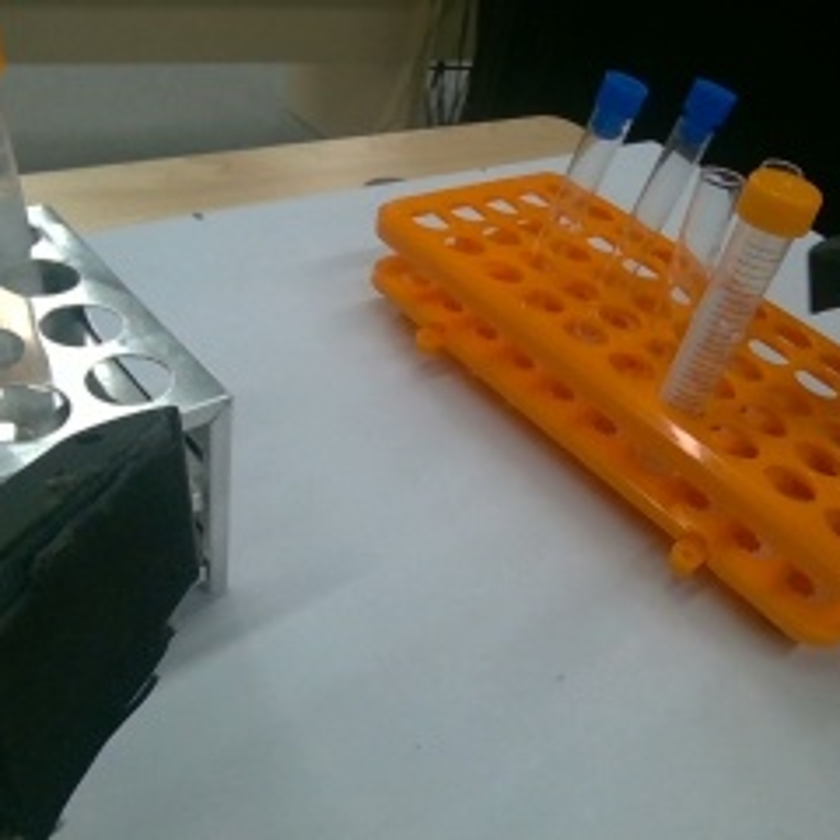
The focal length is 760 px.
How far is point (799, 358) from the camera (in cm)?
31.0
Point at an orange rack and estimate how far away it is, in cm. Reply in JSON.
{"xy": [792, 481], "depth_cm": 25.0}
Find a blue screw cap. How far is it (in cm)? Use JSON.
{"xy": [624, 92], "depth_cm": 26.7}
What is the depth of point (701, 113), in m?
0.277
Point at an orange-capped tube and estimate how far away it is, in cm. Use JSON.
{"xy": [778, 204], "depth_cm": 20.5}
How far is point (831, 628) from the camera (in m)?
0.236
